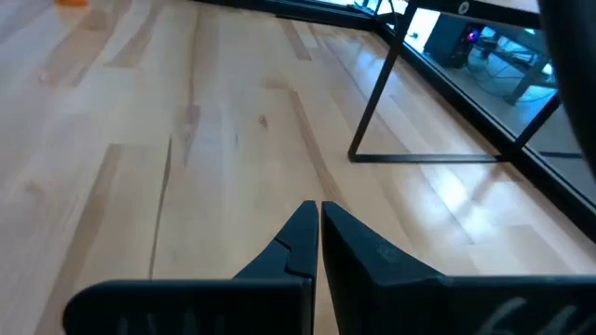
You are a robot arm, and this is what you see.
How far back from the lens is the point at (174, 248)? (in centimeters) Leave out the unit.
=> 18.3
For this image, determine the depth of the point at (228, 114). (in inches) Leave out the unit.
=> 11.8
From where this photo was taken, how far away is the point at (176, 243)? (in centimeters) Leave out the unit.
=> 18.6
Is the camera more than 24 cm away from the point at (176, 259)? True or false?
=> false
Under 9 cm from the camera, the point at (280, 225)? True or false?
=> false
